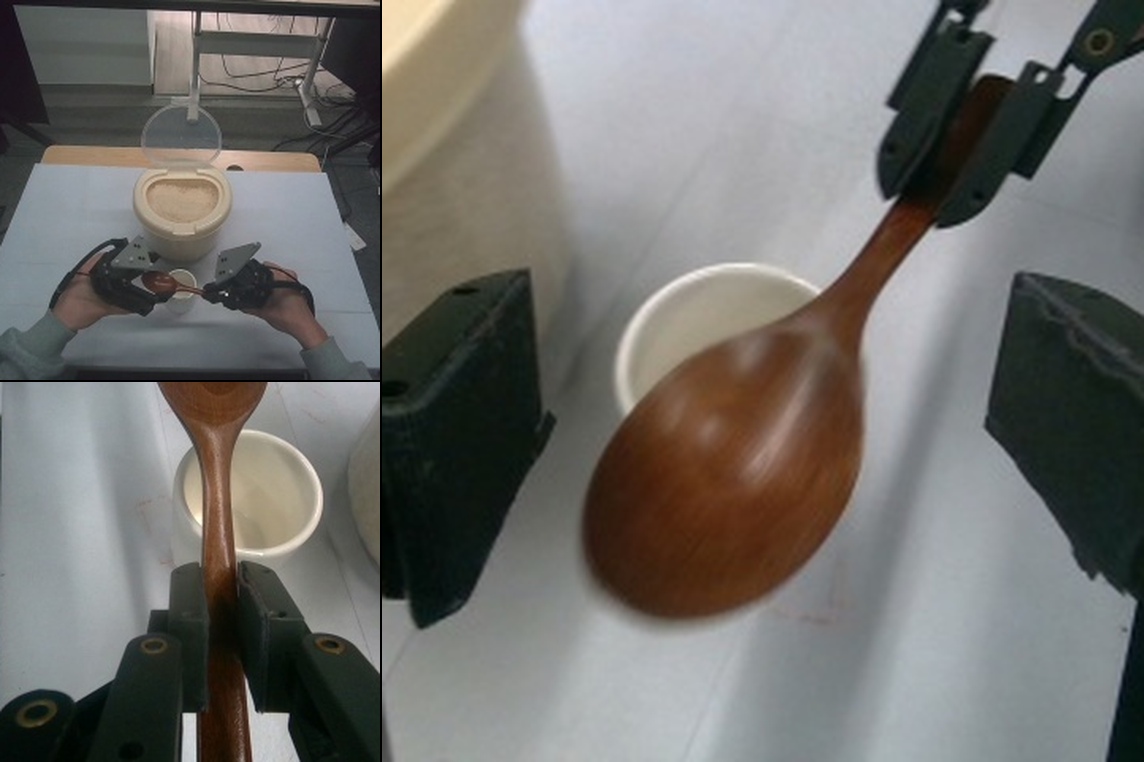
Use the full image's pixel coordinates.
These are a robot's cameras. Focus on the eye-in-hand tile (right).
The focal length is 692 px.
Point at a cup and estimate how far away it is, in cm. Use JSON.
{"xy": [694, 318], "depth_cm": 19.4}
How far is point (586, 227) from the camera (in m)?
0.282
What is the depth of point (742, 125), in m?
0.302
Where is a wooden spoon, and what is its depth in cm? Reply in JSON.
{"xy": [748, 455], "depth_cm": 11.1}
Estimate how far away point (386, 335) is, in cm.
16.9
